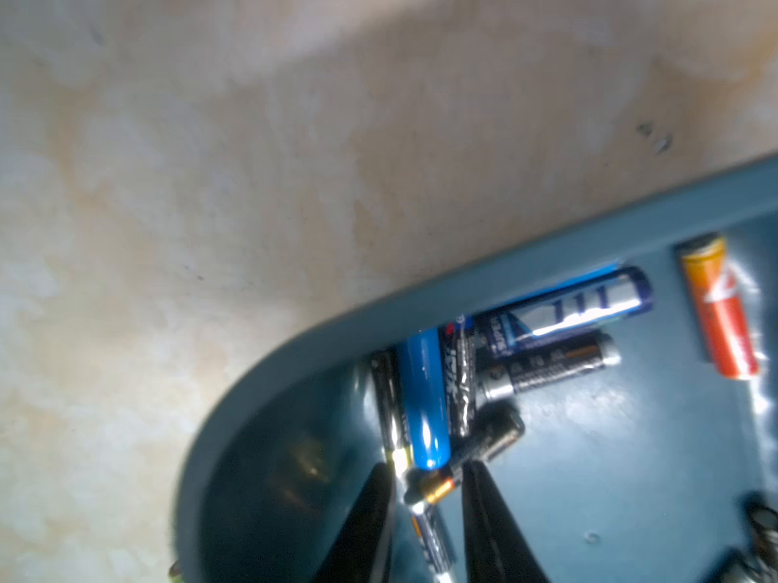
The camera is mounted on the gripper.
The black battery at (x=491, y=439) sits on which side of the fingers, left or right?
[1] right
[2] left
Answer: [1] right
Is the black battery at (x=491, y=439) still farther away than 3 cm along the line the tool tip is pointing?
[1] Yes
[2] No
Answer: [2] No
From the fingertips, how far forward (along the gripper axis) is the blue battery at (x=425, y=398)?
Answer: 1.4 cm
